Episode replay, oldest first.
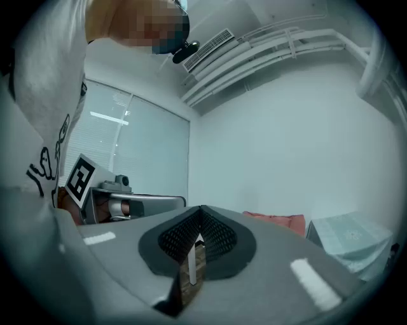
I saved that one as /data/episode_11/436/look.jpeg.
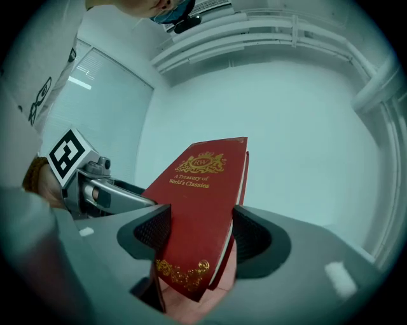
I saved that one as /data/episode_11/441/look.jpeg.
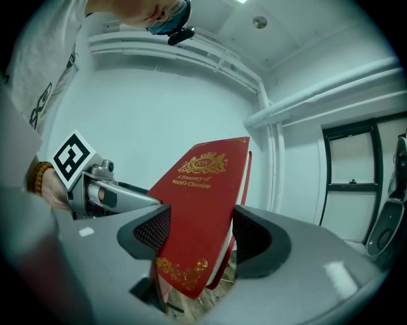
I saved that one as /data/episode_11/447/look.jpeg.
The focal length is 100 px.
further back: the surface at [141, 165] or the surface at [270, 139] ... the surface at [270, 139]
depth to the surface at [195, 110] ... 138 cm
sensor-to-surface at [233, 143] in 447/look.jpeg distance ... 16 cm
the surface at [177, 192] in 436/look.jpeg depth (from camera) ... 145 cm
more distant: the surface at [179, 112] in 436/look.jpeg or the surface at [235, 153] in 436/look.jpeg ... the surface at [179, 112] in 436/look.jpeg
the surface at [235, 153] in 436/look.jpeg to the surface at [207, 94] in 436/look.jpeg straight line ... 122 cm
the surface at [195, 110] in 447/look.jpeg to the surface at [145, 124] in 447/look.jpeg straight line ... 75 cm
